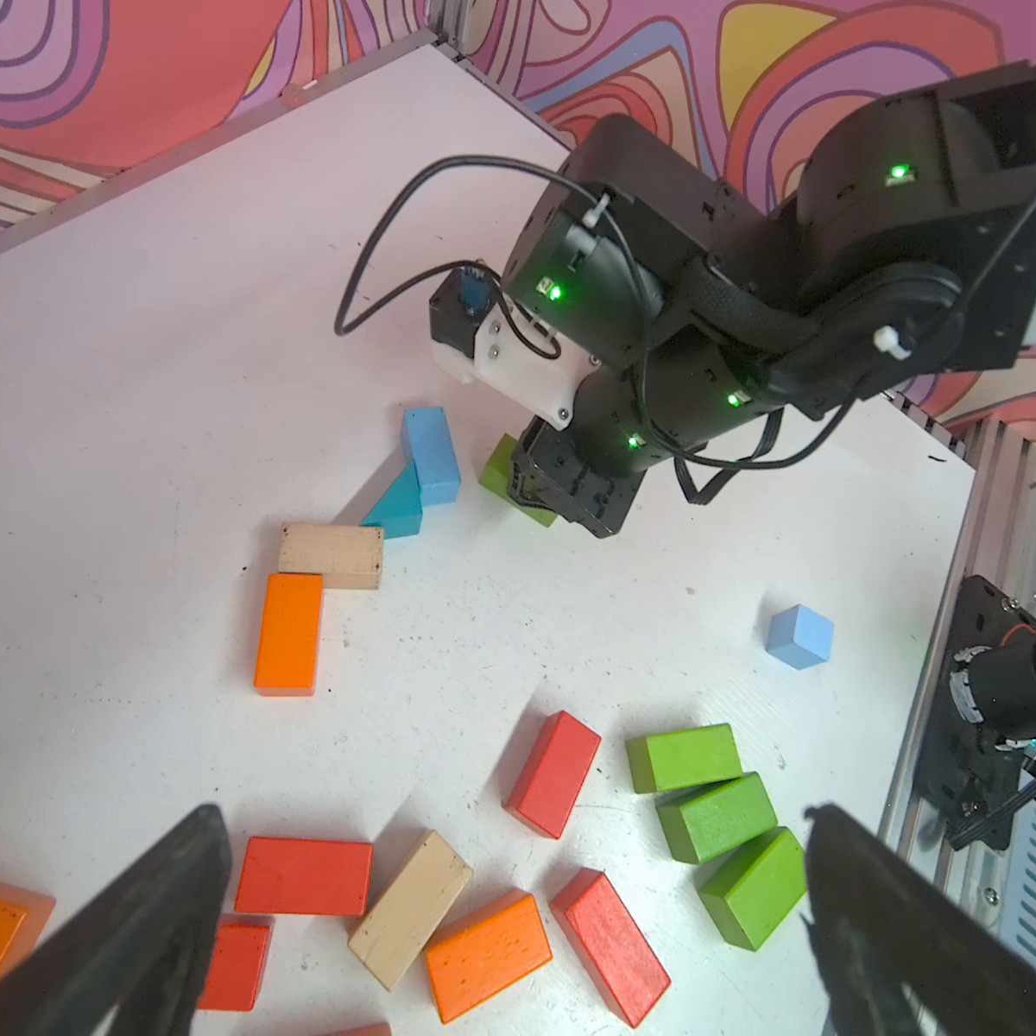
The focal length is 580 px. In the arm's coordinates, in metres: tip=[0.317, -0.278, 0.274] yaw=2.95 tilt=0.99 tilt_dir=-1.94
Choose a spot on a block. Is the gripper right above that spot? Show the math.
Block: pixel (388, 940)
Where the gripper would land: (387, 841)
Offset right in the image ≈ 0.001 m
Offset up in the image ≈ -0.038 m
Image right, in the arm's axes = (cos(yaw), sin(yaw)) = (cos(2.95), sin(2.95)) = (-0.982, 0.190)
Image up, in the arm's axes = (-sin(yaw), cos(yaw)) = (-0.190, -0.982)
Move = offset right × image right + offset up × image up = 0.001 × (-0.982, 0.190) + (-0.038) × (-0.190, -0.982) = (0.006, 0.038) m
Goal = tip + move = (0.317, -0.278) + (0.006, 0.038) = (0.323, -0.240) m
Distance to move = √(0.006² + 0.038²) = 0.038 m
Lined up (within 0.02 m)? 0.038 ≥ 0.02, so no
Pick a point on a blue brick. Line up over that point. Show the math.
Blue brick: pixel (802, 634)
Where the gripper would land: (387, 841)
Offset right in the image ≈ 0.268 m
Offset up in the image ≈ 0.118 m
Image right, in the arm's axes = (cos(yaw), sin(yaw)) = (cos(2.95), sin(2.95)) = (-0.982, 0.190)
Image up, in the arm's axes = (-sin(yaw), cos(yaw)) = (-0.190, -0.982)
Move = offset right × image right + offset up × image up = 0.268 × (-0.982, 0.190) + 0.118 × (-0.190, -0.982) = (-0.286, -0.065) m
Goal = tip + move = (0.317, -0.278) + (-0.286, -0.065) = (0.031, -0.343) m
Distance to move = √((-0.286)² + (-0.065)²) = 0.293 m
Already lined up (within 0.02 m)? 0.293 ≥ 0.02, so no
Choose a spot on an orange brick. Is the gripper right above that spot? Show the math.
Orange brick: pixel (491, 947)
Where the gripper would land: (387, 841)
Offset right in the image ≈ 0.052 m
Offset up in the image ≈ -0.043 m
Image right, in the arm's axes = (cos(yaw), sin(yaw)) = (cos(2.95), sin(2.95)) = (-0.982, 0.190)
Image up, in the arm's axes = (-sin(yaw), cos(yaw)) = (-0.190, -0.982)
Move = offset right × image right + offset up × image up = 0.052 × (-0.982, 0.190) + (-0.043) × (-0.190, -0.982) = (-0.043, 0.052) m
Goal = tip + move = (0.317, -0.278) + (-0.043, 0.052) = (0.274, -0.226) m
Distance to move = √((-0.043)² + 0.052²) = 0.067 m
Lined up (within 0.02 m)? 0.067 ≥ 0.02, so no
